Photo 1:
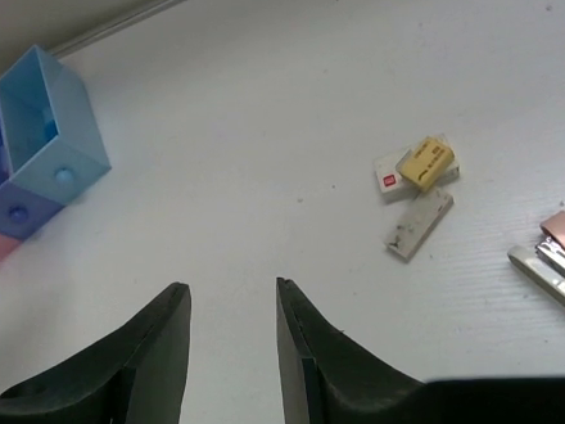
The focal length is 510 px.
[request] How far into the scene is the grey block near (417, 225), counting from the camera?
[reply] 360 mm
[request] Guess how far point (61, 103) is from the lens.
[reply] 535 mm
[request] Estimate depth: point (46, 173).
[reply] 511 mm
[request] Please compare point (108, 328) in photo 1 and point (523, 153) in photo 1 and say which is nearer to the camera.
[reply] Point (523, 153) in photo 1
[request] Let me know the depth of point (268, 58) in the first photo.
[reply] 497 mm
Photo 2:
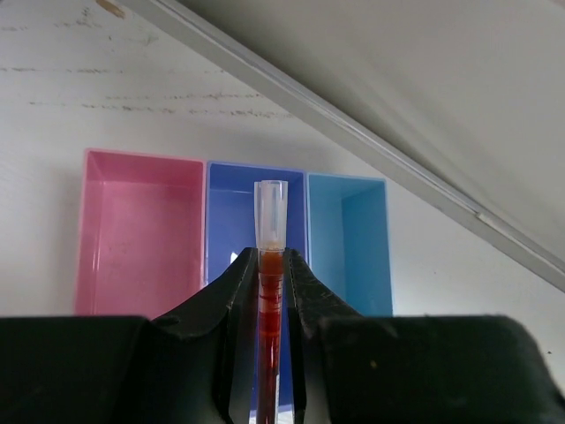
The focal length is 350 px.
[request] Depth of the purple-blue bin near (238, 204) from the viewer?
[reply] 306 mm
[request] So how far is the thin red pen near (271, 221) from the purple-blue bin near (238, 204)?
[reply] 160 mm
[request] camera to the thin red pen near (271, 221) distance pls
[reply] 150 mm
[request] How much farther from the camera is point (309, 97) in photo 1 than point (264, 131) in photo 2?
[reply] 123 mm
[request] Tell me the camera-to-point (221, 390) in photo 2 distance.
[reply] 65 mm
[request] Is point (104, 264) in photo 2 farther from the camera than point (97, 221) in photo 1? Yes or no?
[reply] No
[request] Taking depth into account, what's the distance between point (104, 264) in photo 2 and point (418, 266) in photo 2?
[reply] 306 mm
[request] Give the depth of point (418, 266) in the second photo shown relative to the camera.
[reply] 376 mm
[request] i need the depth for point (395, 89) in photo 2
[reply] 337 mm
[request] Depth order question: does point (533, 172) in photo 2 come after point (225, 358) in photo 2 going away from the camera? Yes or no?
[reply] Yes
